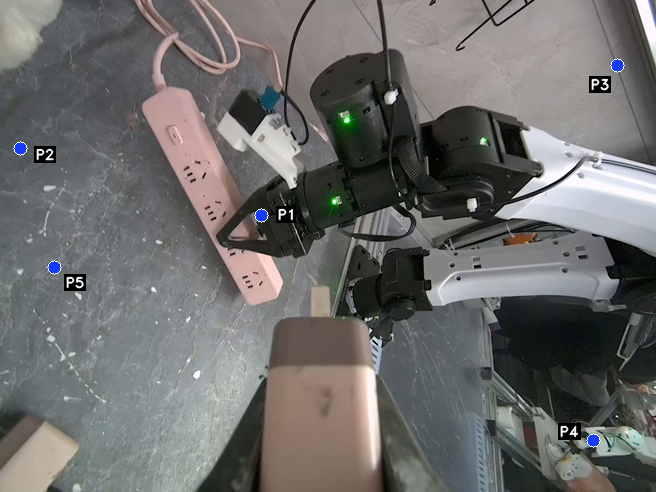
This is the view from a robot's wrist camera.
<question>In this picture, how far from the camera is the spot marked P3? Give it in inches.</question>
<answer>17.6 inches</answer>
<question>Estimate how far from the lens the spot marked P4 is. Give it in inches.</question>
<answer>28.4 inches</answer>
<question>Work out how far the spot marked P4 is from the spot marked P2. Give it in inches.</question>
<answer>45.2 inches</answer>
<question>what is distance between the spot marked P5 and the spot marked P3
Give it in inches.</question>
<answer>30.5 inches</answer>
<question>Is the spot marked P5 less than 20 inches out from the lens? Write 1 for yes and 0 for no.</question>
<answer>1</answer>
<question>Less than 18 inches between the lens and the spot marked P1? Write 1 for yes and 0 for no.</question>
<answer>1</answer>
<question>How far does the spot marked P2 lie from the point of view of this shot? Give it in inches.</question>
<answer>10.2 inches</answer>
